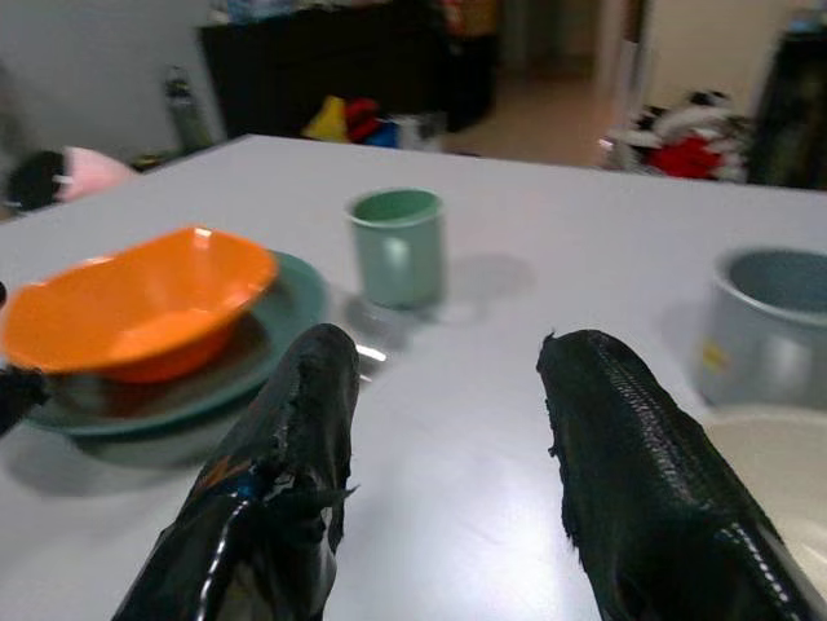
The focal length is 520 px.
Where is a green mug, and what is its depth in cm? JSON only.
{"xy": [397, 223], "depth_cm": 38.8}
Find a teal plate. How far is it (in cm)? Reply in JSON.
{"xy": [87, 406], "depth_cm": 33.8}
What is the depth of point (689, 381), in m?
0.330
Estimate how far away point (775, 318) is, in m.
0.260
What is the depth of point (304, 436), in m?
0.066
